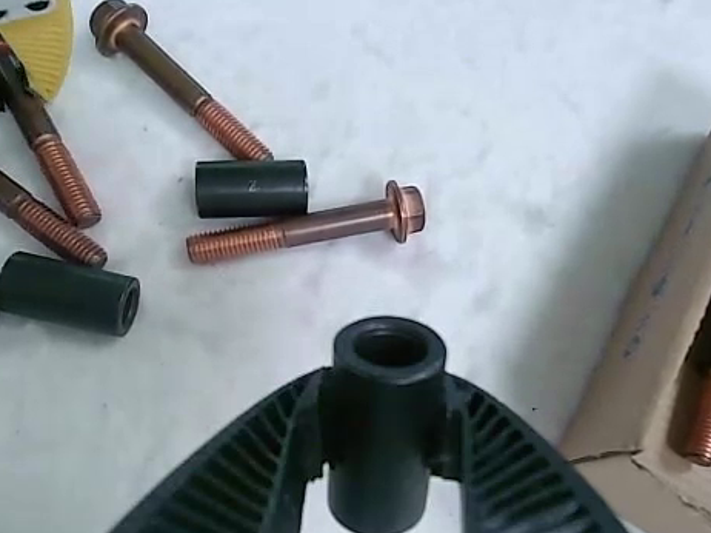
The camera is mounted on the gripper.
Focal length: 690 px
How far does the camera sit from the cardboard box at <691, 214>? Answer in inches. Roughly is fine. It's 8 inches away.
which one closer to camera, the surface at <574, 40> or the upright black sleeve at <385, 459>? The upright black sleeve at <385, 459> is closest.
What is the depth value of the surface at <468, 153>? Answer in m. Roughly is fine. Close to 0.24 meters.
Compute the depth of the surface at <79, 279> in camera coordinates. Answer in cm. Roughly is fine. The depth is 19 centimeters.
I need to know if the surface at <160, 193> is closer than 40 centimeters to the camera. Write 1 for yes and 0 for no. 1
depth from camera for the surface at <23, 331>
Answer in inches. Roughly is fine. Somewhere near 8 inches.
